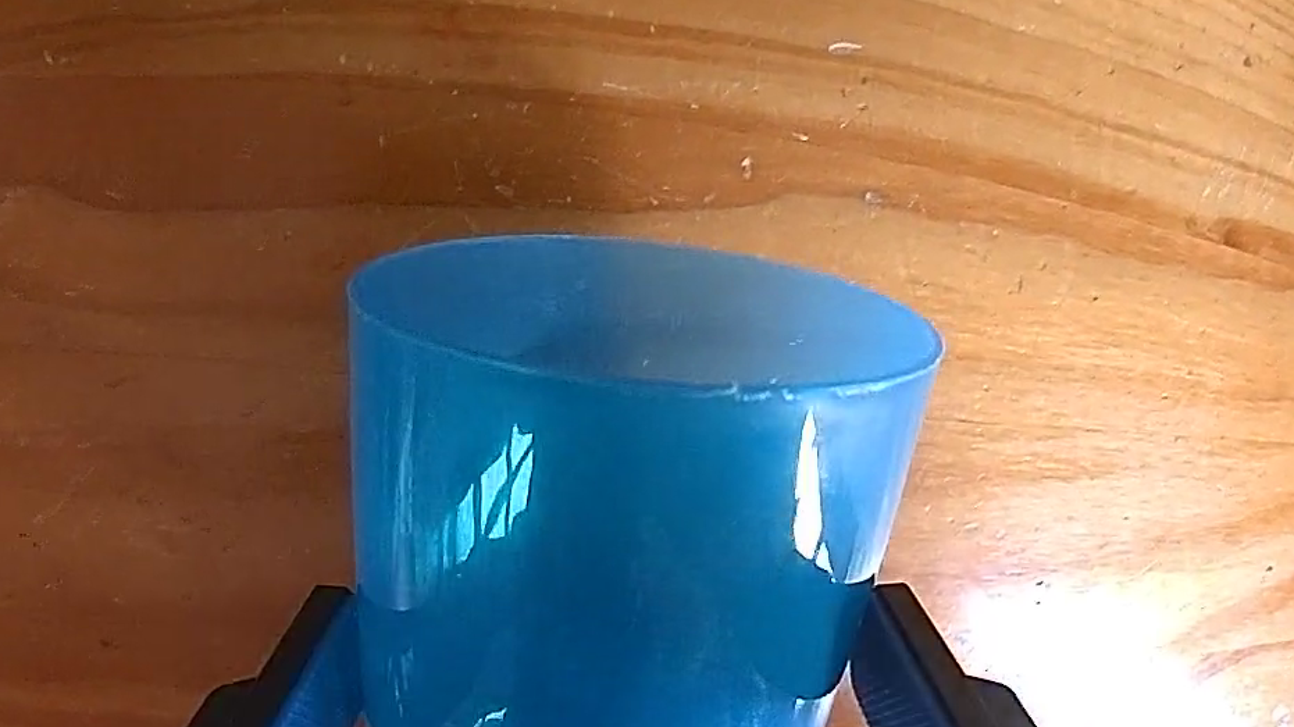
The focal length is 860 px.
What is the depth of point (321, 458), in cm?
13.5
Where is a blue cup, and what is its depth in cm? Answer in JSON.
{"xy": [635, 462], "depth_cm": 7.9}
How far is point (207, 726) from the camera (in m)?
0.081
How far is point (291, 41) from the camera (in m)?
0.123
